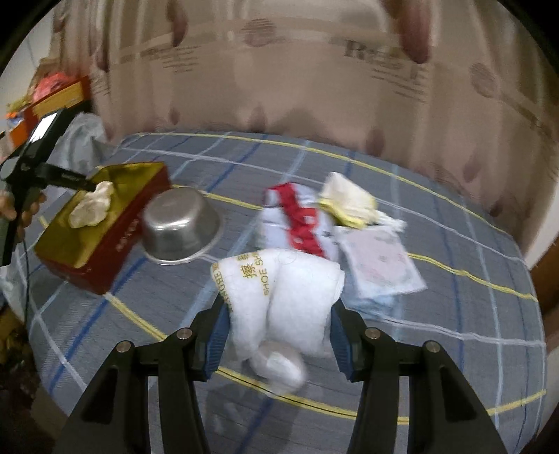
camera proximity the spot at x=126, y=239 vs the spot at x=178, y=121: The spot at x=126, y=239.
the spot at x=411, y=160 camera depth: 40.6 cm.
sensor-to-spot at x=299, y=179 distance: 37.6 cm.
the spot at x=213, y=294 depth value: 21.4 cm.
the spot at x=153, y=282 depth: 21.6 cm.
the spot at x=420, y=273 distance from lens: 24.5 cm.
the spot at x=126, y=239 to the spot at x=411, y=160 dist: 56.6 cm.
